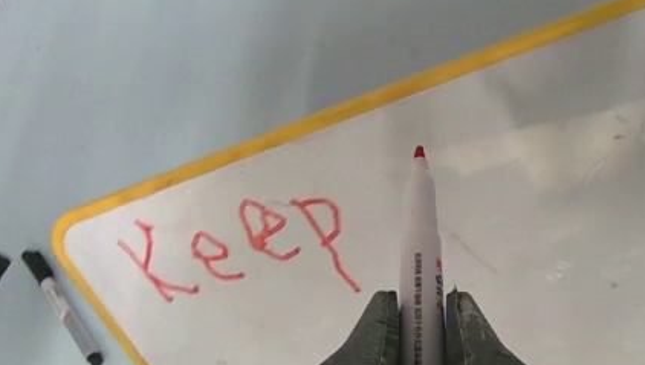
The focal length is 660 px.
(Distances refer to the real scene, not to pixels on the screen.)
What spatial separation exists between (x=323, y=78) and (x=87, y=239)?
9.80 inches

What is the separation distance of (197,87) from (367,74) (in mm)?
165

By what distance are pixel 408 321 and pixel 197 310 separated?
202 millimetres

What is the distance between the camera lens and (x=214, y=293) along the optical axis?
0.991ft

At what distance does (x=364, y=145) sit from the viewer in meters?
0.255

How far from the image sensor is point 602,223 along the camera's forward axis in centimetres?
23.4

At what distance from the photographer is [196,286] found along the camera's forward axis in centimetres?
30.4

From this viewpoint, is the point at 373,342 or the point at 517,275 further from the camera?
the point at 517,275

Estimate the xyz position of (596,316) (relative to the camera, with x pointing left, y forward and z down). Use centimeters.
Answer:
(-11.0, 24.8, 5.4)

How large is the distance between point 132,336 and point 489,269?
0.176 m

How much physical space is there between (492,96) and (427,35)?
0.836ft

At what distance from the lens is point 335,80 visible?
504 mm

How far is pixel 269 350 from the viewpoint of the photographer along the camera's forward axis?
30.5cm

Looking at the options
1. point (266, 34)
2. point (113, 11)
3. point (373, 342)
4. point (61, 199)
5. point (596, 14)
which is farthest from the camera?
point (113, 11)

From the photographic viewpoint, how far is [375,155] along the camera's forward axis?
255mm

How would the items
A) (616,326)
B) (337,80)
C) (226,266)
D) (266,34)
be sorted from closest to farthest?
(616,326)
(226,266)
(337,80)
(266,34)

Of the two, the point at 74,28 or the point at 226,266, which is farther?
the point at 74,28

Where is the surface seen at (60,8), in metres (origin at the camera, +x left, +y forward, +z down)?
(0.266, 0.744, -0.178)

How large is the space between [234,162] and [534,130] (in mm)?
120

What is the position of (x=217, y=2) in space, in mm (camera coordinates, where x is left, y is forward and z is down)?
(89, 614, -158)

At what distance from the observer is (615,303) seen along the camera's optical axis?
0.798ft

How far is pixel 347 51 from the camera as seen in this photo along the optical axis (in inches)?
20.03

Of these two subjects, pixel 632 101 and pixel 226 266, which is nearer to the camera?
pixel 632 101
